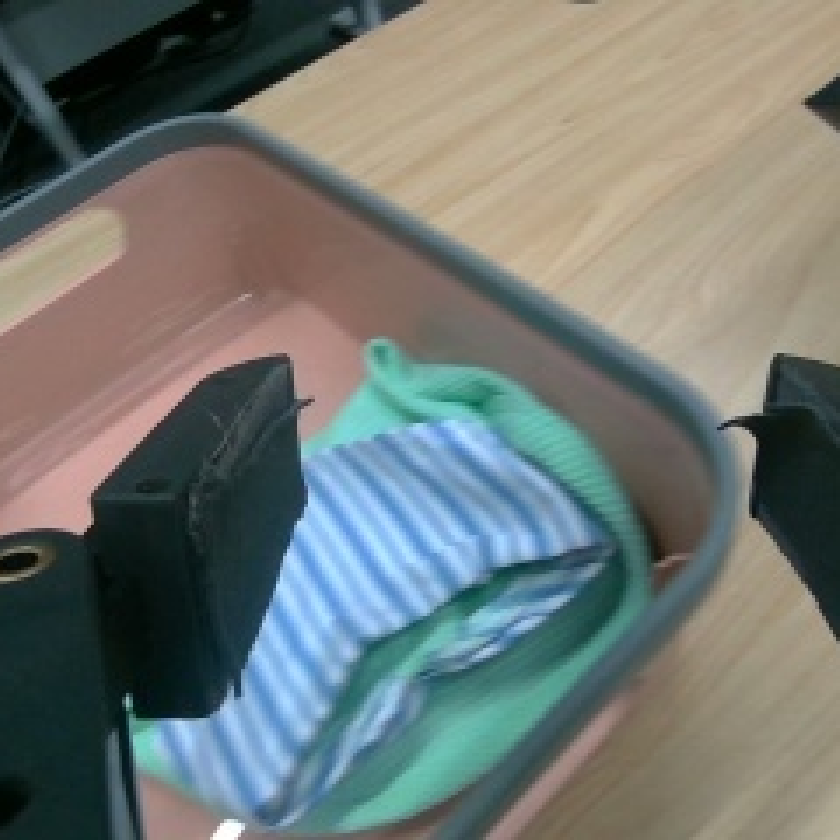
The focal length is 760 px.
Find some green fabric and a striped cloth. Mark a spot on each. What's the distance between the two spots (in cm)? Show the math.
Green fabric: pixel (488, 701), depth ≈ 22.1 cm
Striped cloth: pixel (435, 519), depth ≈ 23.0 cm
Difference across the image ≈ 5.4 cm
Depth difference = 23.0 - 22.1 = 0.9 cm
Straight-line distance = √(difference across the image² + depth difference²) = √(5.4² + 0.9²) = 5.5 cm
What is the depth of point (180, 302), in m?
0.333
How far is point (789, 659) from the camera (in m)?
0.224
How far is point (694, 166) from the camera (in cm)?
36.7
